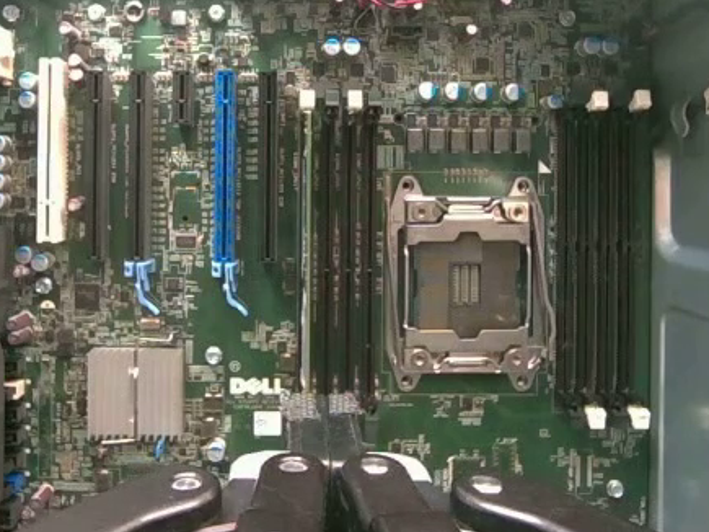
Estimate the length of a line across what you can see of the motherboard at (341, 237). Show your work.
Real size ~ 30.9 cm
Edges: (17, 240), (647, 236)
Size in pixels = sqrt((647 - 17)**2 + (240 - 236)**2) = 630 px
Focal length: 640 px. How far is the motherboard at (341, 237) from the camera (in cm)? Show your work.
Depth = focal length * real size / size in pixels = 640 * 30.9 / 630 = 31.4 cm
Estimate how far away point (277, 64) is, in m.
0.316
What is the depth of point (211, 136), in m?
0.315
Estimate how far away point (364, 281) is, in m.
0.312
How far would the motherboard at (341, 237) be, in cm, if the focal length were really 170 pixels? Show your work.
Depth = focal length * real size / size in pixels = 170 * 30.9 / 630 = 8.3 cm
